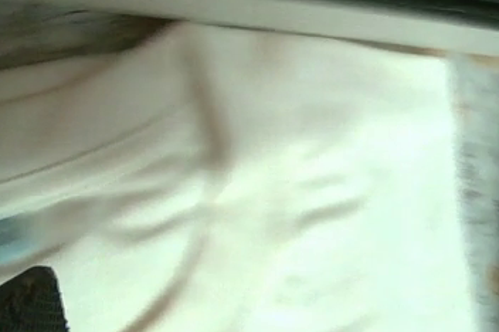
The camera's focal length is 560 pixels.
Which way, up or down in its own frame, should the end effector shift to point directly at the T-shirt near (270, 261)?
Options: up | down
down
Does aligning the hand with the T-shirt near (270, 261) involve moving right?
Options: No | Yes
No
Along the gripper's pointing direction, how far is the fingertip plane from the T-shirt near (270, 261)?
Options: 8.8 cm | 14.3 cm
8.8 cm
